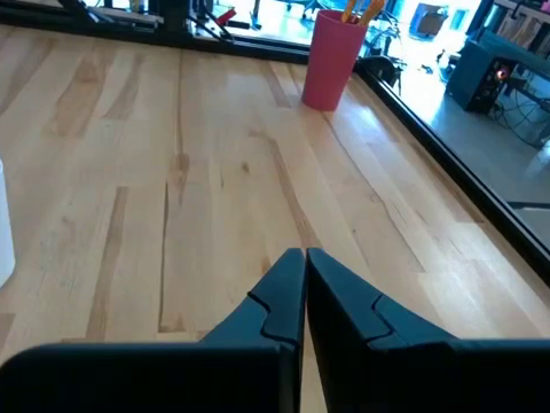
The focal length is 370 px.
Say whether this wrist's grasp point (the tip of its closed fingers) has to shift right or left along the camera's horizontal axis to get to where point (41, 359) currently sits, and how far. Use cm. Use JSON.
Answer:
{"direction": "left", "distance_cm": 3.3}

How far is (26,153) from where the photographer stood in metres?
0.362

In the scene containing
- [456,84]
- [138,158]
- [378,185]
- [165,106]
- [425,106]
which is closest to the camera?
[138,158]

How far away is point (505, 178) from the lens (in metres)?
2.410

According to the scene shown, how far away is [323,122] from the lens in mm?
546

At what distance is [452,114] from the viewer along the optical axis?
3.126 meters

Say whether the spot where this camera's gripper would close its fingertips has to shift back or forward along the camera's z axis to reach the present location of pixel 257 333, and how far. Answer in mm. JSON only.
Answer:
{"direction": "back", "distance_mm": 48}

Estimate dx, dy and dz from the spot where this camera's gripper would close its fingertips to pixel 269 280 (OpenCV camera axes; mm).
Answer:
(-12, -1, -26)

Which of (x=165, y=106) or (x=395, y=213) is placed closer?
(x=395, y=213)

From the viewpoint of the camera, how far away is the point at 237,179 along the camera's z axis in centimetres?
39.5

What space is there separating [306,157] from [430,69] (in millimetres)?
4082

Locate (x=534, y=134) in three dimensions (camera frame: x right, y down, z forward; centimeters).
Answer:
(212.7, -58.7, 301.3)

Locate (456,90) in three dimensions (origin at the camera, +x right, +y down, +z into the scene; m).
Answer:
(1.650, -1.056, 3.351)

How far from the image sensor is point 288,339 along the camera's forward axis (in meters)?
0.059

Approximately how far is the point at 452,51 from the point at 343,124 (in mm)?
4404

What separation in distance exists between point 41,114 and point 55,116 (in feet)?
0.049

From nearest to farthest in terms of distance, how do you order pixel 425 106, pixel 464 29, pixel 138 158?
pixel 138 158, pixel 425 106, pixel 464 29

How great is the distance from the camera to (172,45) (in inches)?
26.16

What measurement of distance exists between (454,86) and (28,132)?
3693 millimetres

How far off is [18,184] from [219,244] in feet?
0.609

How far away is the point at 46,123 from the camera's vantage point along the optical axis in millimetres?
406

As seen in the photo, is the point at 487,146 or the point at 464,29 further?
the point at 464,29

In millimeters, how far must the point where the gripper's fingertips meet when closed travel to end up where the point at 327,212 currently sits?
275

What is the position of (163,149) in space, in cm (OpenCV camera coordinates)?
(-12.3, -6.3, 41.2)

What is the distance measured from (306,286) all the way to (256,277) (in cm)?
21.5

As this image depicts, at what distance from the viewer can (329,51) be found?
522 mm
